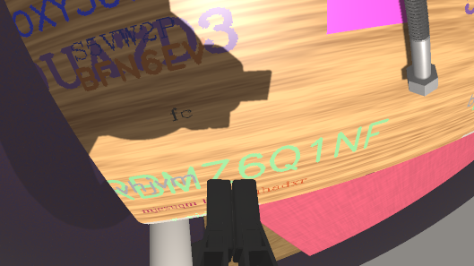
For the fingers to line up with the bolt, the hand should shift 9.3 cm to the right.
The straight-line distance between the gripper tips and the surface at (446, 52) is 16.0 cm.
To be level with the bolt, the gripper must still advance 4.1 cm.
